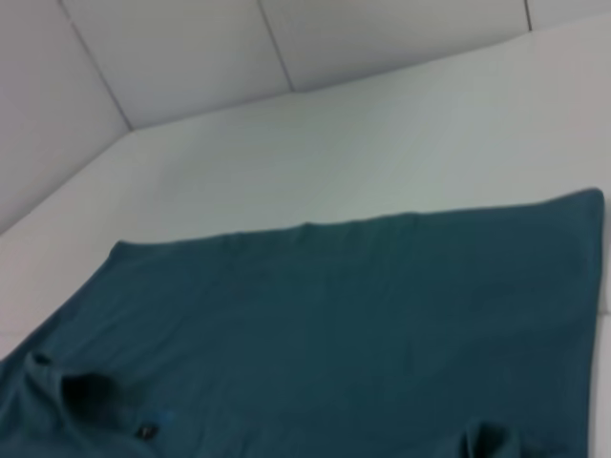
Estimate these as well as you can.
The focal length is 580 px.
Is point (352, 421) more remote from the camera than point (125, 171)?
No.
Please identify which of point (481, 68) and point (206, 354) is nearest the camera.
Point (206, 354).
Which is the more distant of point (256, 162) and point (316, 79)?
Point (316, 79).
Point (251, 19) — depth?
Approximately 95.2 cm.
What is the Euclidean distance between point (206, 354) and point (316, 79)?
Approximately 62.0 cm.
Report the point-to-point distance between point (481, 68) and point (125, 171).
Approximately 58.8 cm.
